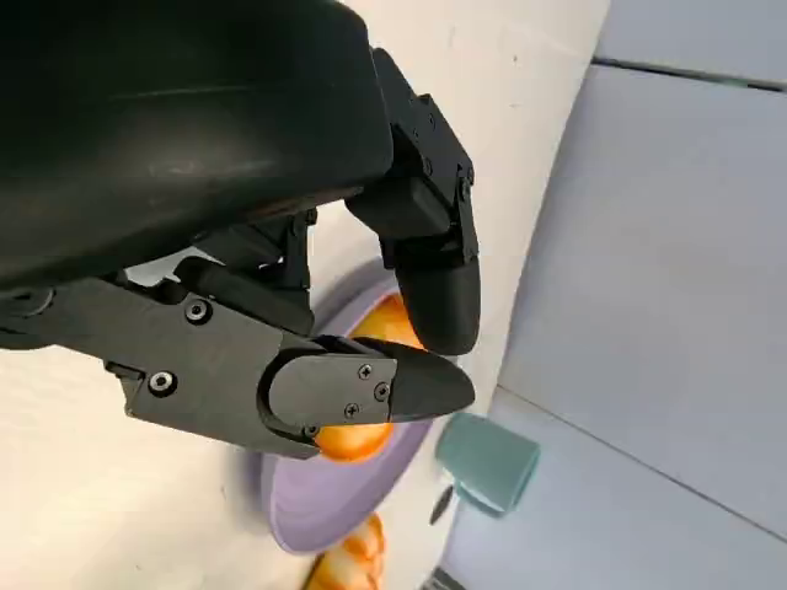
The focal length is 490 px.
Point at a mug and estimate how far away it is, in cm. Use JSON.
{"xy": [491, 462], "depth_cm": 49.7}
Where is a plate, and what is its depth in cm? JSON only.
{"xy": [315, 515], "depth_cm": 33.1}
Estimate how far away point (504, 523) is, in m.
0.683
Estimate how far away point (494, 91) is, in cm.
33.2
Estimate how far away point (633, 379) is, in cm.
53.1
